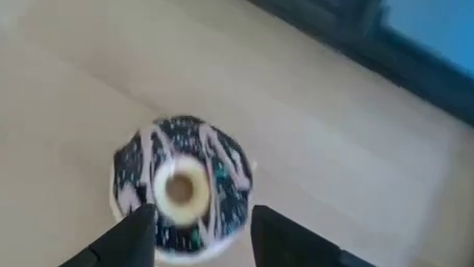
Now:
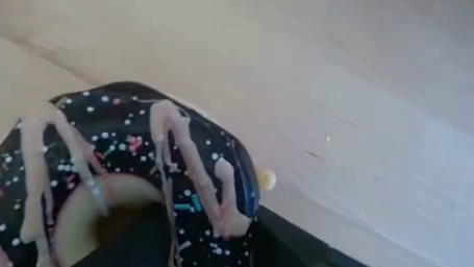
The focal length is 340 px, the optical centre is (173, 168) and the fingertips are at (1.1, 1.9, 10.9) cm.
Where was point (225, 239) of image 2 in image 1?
[240, 190]
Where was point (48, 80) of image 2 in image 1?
[137, 111]
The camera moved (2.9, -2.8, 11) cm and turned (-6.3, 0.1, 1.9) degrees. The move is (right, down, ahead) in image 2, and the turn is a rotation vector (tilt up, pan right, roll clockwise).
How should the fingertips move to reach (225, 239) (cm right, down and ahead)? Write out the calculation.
In image 1: (240, 190)
Lens distortion: small
Without the rotation = (240, 190) rotated by (6.3, -0.1, -1.9) degrees = (239, 150)
Shift in y = 150 - 239 = -89 px
Pixels from centre = 150 - 168 = -18 px
Depth = (focal length * move down - pixels from centre * move ahead) / shift = (340 * (-2.8) - (-18) * 11) / (-89) = (-952 - (-198)) / (-89) = -754 / (-89) = 8.5 cm
Right of the camera = (x - centre x) * depth / focal length = (225 - 173) * 8.5 / 340 = 1.3 cm
Down from the camera = (y - centre y) * depth / focal length = (239 - 168) * 8.5 / 340 = 1.8 cm
Offset = (right, down, depth) - fingertips = (1.3, 1.8, 8.5) - (1.1, 1.9, 10.9) = (0.2, -0.1, -2.4) cm
If I closed now, would that point be between the fingertips? yes
